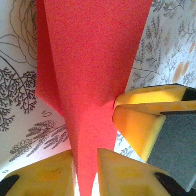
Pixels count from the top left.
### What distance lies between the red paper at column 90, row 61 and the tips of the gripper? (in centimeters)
5.9 cm

